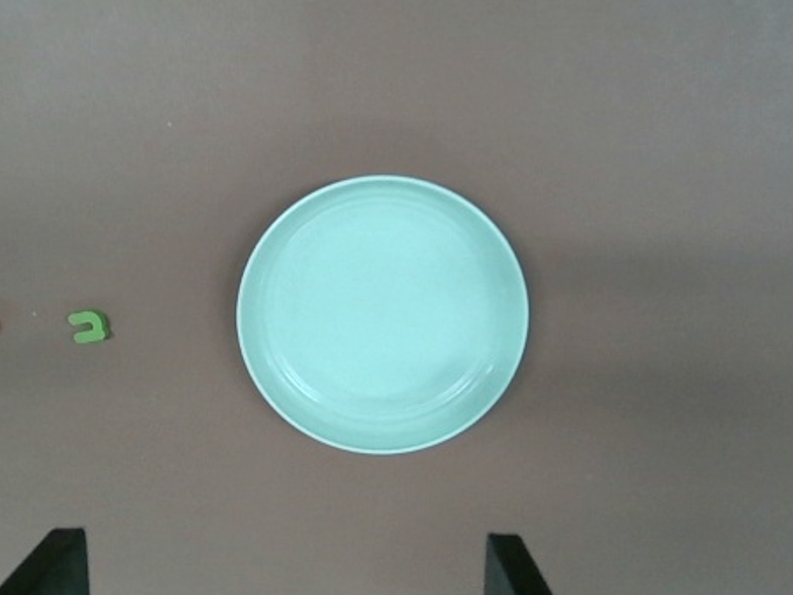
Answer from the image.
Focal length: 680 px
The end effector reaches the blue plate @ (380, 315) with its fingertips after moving four centimetres right, one centimetre up and thirty-two centimetres forward.
